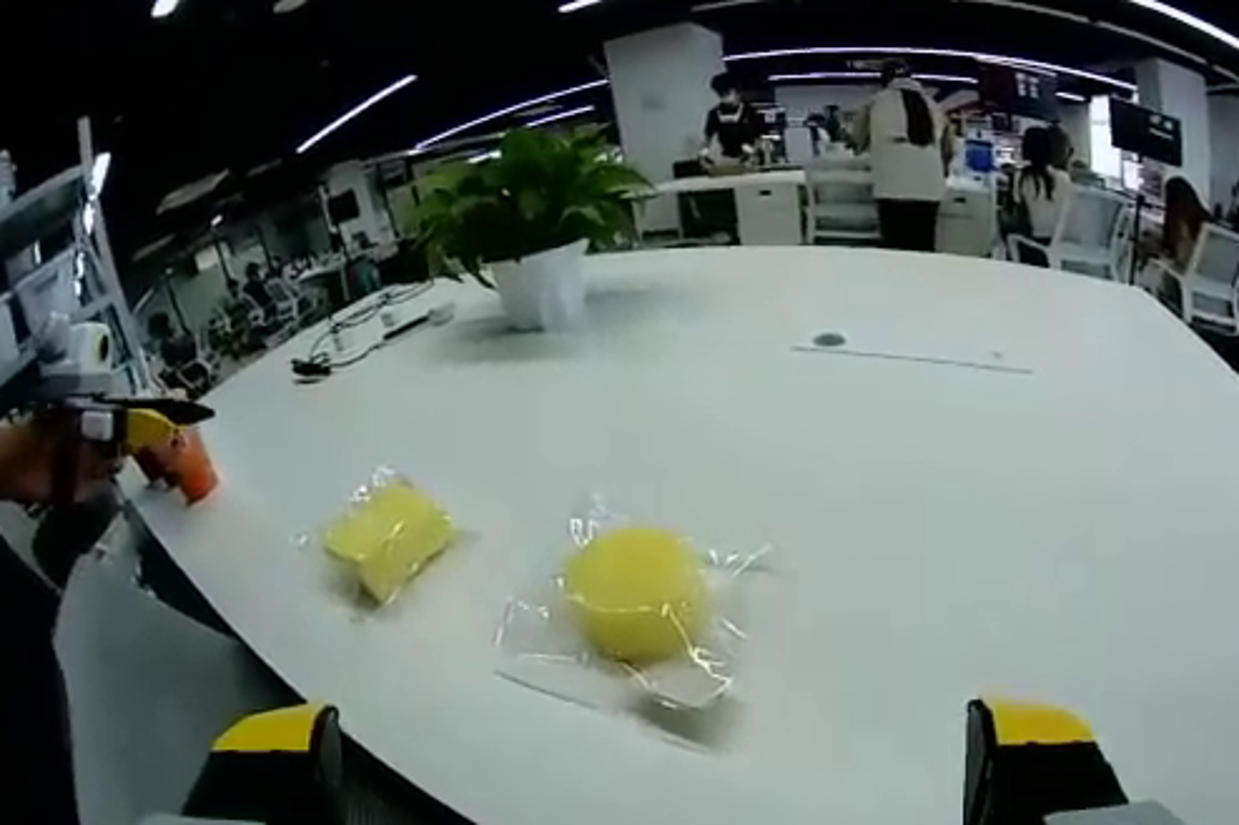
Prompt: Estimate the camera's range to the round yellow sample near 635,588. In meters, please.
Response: 0.284 m

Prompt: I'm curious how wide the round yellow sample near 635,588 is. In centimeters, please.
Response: 7.3 cm

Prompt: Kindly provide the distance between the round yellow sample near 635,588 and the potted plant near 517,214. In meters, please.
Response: 0.629 m

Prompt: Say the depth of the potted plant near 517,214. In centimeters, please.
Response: 68.4 cm

